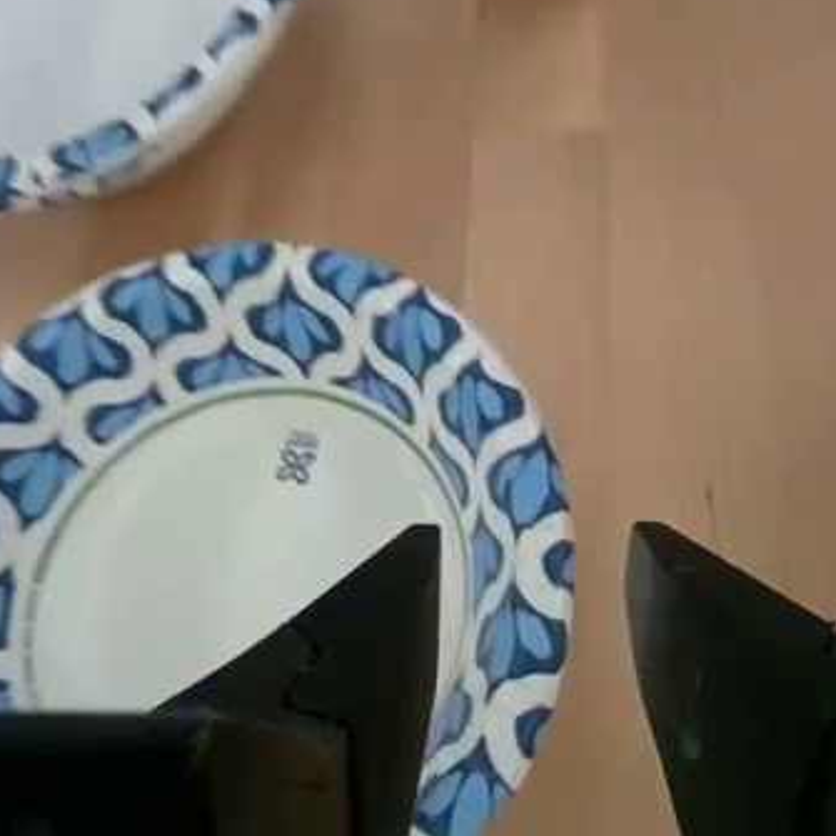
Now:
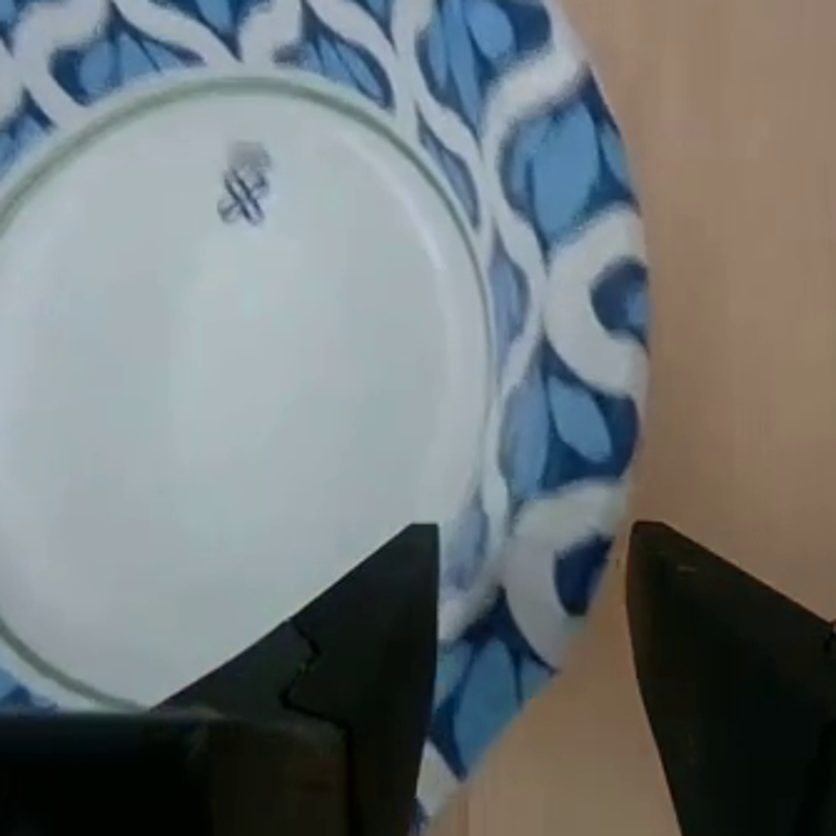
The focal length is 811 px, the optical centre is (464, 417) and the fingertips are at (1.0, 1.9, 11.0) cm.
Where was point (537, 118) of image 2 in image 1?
[514, 455]
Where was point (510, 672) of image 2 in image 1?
[486, 793]
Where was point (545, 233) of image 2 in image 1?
[516, 523]
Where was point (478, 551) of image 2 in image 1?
[464, 717]
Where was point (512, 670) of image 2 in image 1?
[488, 791]
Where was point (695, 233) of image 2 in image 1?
[599, 524]
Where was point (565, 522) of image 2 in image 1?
[521, 698]
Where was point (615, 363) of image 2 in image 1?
[555, 602]
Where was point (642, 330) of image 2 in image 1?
[571, 584]
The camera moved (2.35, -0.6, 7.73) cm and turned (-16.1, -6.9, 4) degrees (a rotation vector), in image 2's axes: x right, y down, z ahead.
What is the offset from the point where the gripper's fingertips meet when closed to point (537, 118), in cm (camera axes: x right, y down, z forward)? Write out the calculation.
Same point in image 1: (514, 455)
Lens distortion: small
Without the rotation = (514, 455) rotated by (16.1, 6.9, -4) degrees = (611, 215)
Parallax in y = 215 - 118 = 97 px
Pixels from centre = 215 - 417 = -202 px
Depth = (focal length · move down - pixels from centre · move ahead) / parallax = (811 · (-0.6) - (-202) · 7.73) / 97 = (-486.6 - (-1561.46)) / 97 = 1074.86 / 97 = 11.1 cm
Right of the camera = (x - centre x) · depth / focal length = (537 - 464) · 11.1 / 811 = 1.0 cm
Down from the camera = (y - centre y) · depth / focal length = (118 - 417) · 11.1 / 811 = -4.1 cm
From the fingertips = (right, down, depth) - fingertips = (1.0, -4.1, 11.1) - (1.0, 1.9, 11.0) = (0.0, -6.0, 0.1) cm
Between the fingers? no
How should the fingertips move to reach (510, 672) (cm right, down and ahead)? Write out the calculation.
Same point in image 1: (486, 793)
Lens distortion: small
Without the rotation = (486, 793) rotated by (16.1, 6.9, -4) degrees = (596, 539)
Parallax in y = 539 - 672 = -133 px
Pixels from centre = 539 - 417 = 122 px
Depth = (focal length · move down - pixels from centre · move ahead) / parallax = (811 · (-0.6) - 122 · 7.73) / (-133) = (-486.6 - 943.06) / (-133) = -1429.66 / (-133) = 10.7 cm
Right of the camera = (x - centre x) · depth / focal length = (510 - 464) · 10.7 / 811 = 0.6 cm
Down from the camera = (y - centre y) · depth / focal length = (672 - 417) · 10.7 / 811 = 3.4 cm
From the fingertips = (right, down, depth) - fingertips = (0.6, 3.4, 10.7) - (1.0, 1.9, 11.0) = (-0.4, 1.5, -0.3) cm
Between the fingers? maybe
